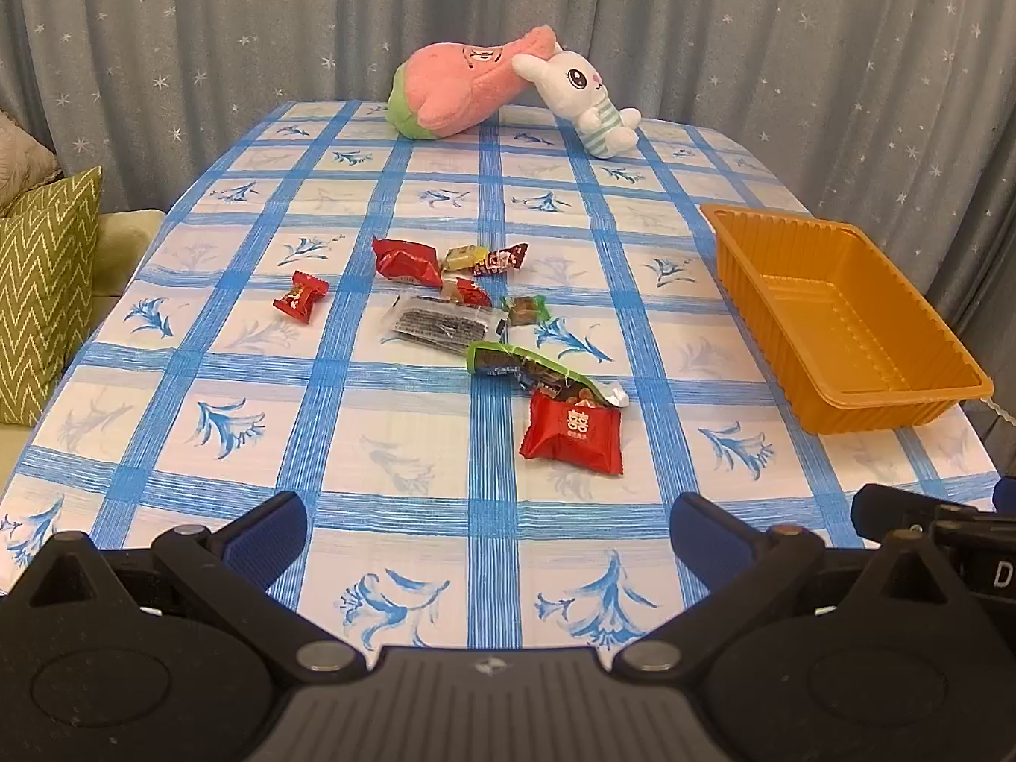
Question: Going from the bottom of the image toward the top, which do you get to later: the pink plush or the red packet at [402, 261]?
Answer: the pink plush

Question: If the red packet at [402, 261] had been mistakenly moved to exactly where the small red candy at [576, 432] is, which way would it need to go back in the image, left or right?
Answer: left

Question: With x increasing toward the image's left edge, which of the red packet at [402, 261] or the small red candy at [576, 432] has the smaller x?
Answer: the small red candy

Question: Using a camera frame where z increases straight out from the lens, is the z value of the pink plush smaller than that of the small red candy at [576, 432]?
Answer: no

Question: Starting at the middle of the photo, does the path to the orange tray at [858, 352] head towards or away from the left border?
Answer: away from

